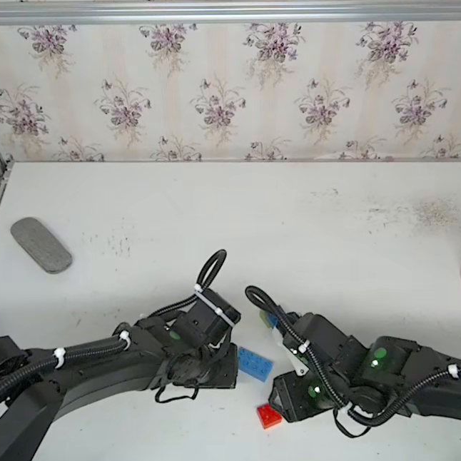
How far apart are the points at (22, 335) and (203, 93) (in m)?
0.60
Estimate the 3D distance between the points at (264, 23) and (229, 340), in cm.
62.4
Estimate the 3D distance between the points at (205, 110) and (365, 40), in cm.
36.4
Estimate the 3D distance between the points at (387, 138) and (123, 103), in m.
0.61
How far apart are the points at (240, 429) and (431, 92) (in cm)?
79.9
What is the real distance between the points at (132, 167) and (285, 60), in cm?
43.5
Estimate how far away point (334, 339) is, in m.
0.65
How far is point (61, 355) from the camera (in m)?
0.49
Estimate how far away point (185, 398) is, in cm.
75.2
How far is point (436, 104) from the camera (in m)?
1.16
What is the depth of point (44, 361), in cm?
49.4
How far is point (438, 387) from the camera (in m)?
0.54
